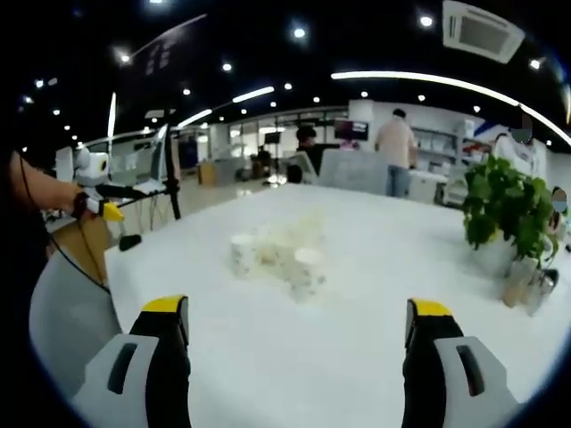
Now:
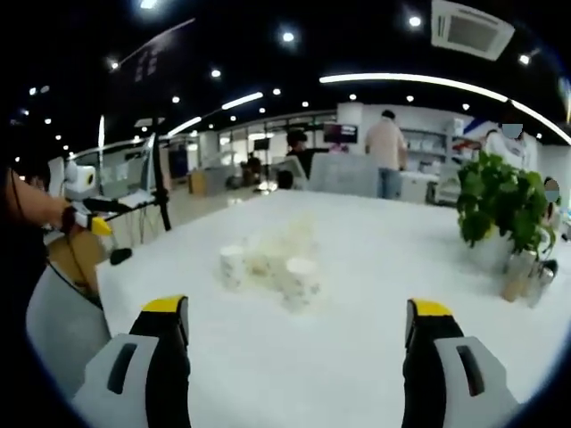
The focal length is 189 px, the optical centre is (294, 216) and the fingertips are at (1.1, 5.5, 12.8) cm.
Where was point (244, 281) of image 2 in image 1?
[254, 269]
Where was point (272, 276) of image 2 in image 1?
[281, 266]
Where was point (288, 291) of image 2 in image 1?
[296, 281]
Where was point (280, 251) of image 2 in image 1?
[289, 241]
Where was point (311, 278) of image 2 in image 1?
[318, 269]
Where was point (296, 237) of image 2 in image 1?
[304, 230]
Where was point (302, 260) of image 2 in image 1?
[310, 251]
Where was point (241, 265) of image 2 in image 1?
[250, 253]
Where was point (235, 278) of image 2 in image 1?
[245, 266]
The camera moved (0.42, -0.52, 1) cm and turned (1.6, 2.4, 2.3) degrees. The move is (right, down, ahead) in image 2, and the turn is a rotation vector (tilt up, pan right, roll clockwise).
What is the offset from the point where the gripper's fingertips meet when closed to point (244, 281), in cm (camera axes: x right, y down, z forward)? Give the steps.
Same point in image 1: (254, 269)
Lens distortion: small
Without the rotation = (254, 269) rotated by (-1.6, -2.4, -2.3) degrees = (248, 277)
Shift in x = 248 - 244 = 4 px, too small to triangulate
Estimated depth ≈ 34.4 cm
Right of the camera ≈ -9.7 cm
Down from the camera ≈ 12.6 cm
Offset = (right, down, depth) - fingertips = (-9.7, 12.6, 34.4) - (1.1, 5.5, 12.8) = (-10.8, 7.1, 21.6) cm
Between the fingers? no
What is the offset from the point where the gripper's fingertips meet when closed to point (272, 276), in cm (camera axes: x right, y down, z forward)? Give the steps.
Same point in image 1: (281, 266)
Lens distortion: small
Without the rotation = (281, 266) rotated by (-1.6, -2.4, -2.3) degrees = (275, 273)
Shift in x = 275 - 272 = 3 px, too small to triangulate
Estimated depth ≈ 34.4 cm
Right of the camera ≈ -4.2 cm
Down from the camera ≈ 11.4 cm
Offset = (right, down, depth) - fingertips = (-4.2, 11.4, 34.4) - (1.1, 5.5, 12.8) = (-5.3, 5.9, 21.6) cm
Between the fingers? no
